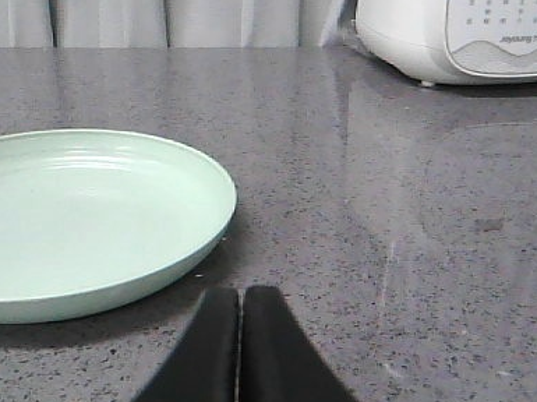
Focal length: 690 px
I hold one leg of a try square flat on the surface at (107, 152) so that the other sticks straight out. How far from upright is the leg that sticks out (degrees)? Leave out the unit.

29

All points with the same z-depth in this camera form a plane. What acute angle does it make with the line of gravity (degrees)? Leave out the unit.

26

